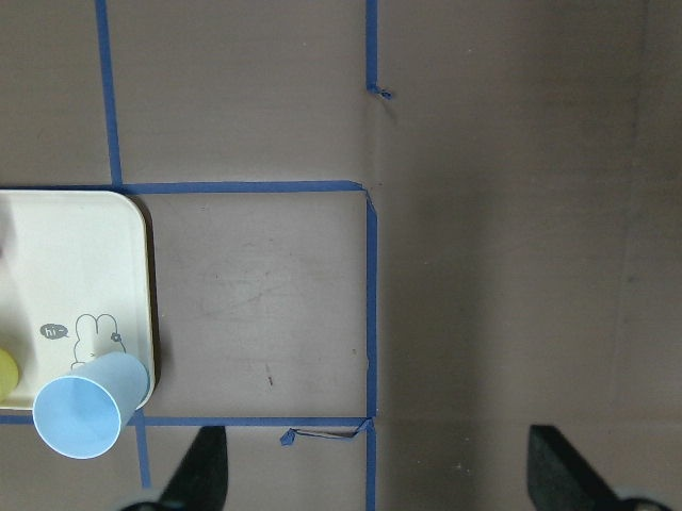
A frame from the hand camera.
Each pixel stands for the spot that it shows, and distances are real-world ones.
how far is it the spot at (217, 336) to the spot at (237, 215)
12.4 cm

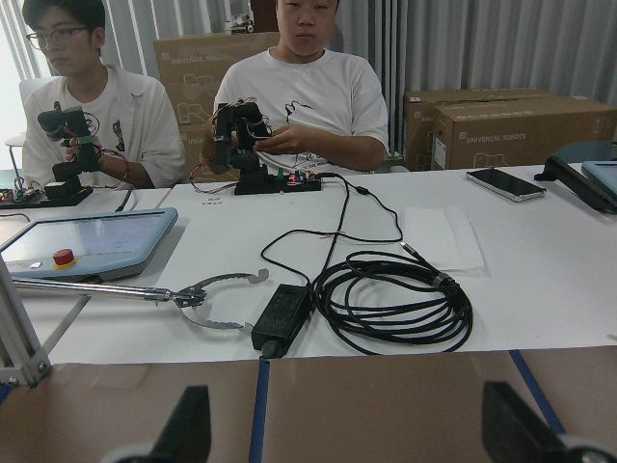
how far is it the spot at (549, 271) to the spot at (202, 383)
53.3 cm

